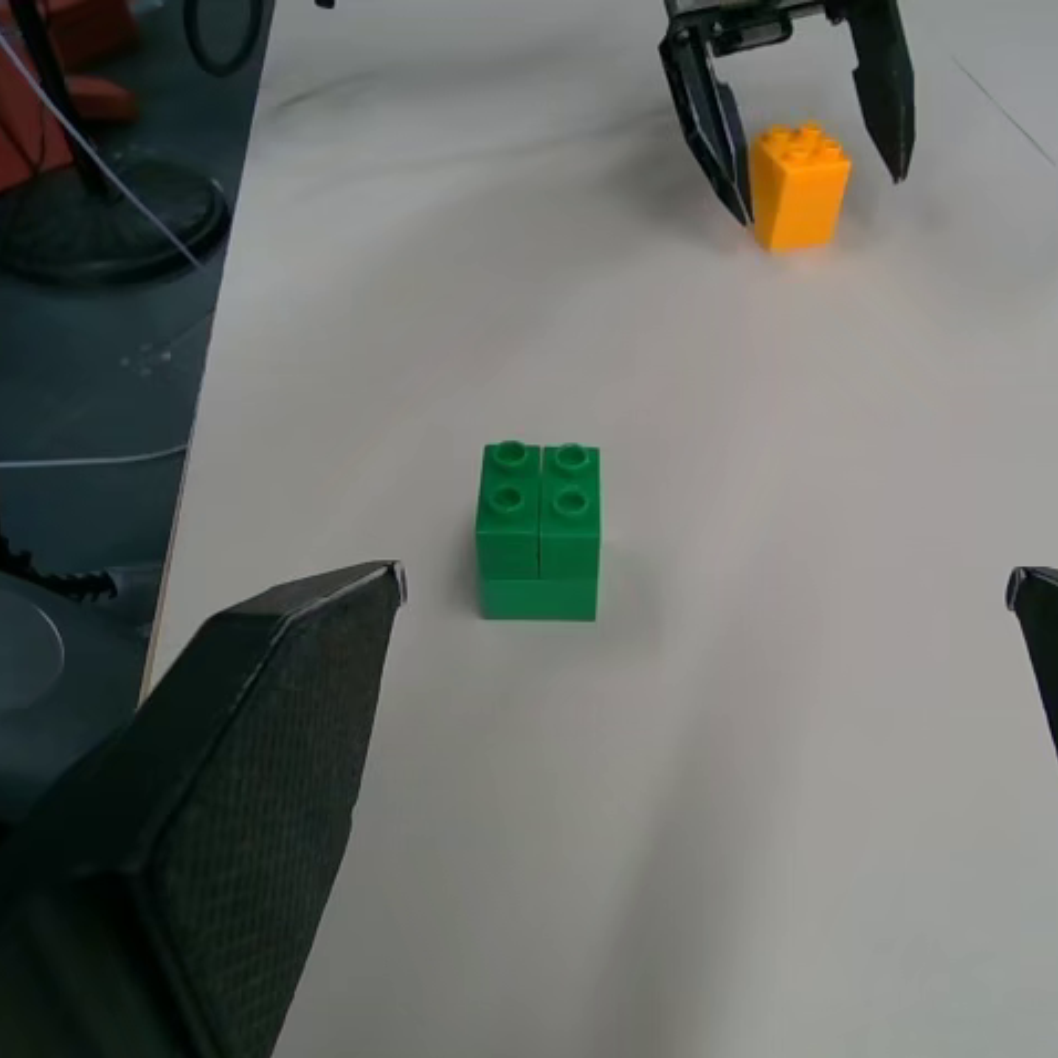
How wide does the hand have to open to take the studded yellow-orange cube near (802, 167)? roughly 3.6cm
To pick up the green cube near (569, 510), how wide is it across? I'd put it at 1.4cm.
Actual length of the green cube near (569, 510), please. About 3.3cm, I think.
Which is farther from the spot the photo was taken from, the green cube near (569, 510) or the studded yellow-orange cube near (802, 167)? The studded yellow-orange cube is deeper.
